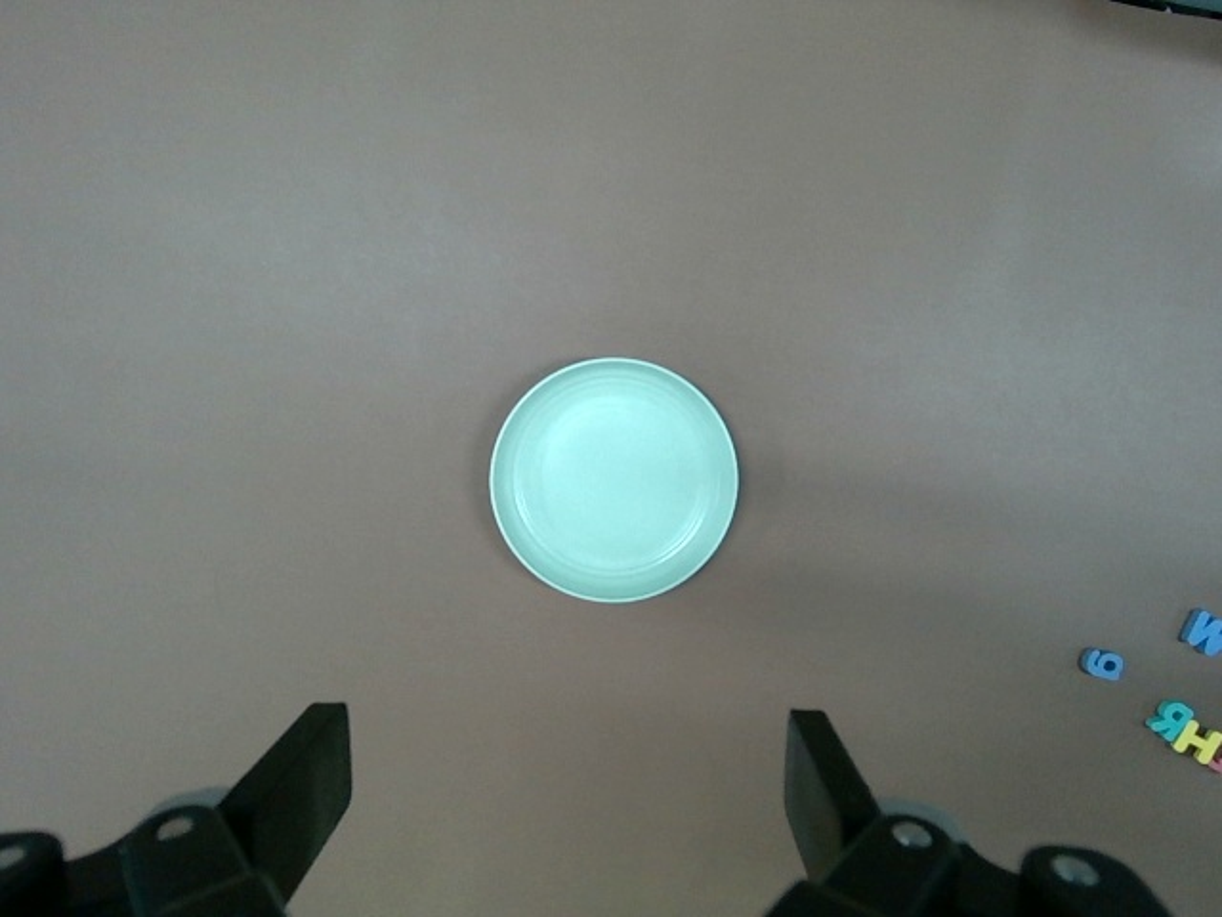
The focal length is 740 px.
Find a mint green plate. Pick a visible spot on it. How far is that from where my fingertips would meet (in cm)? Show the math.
Where the fingertips would meet: at (570, 746), depth ≈ 16.4 cm
Mint green plate: at (613, 457), depth ≈ 61.6 cm
Forward = object depth - fingertip depth = 61.6 - 16.4 = 45.2 cm
Right of the fingertips ≈ 0.8 cm
Down from the fingertips ≈ -7.0 cm
Distance = sqrt(forward^2 + right^2 + down^2) = sqrt(45.2^2 + 0.8^2 + (-7.0)^2) = 45.7 cm
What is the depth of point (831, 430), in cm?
62.2
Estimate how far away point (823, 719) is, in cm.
14.1
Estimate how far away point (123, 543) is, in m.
0.619
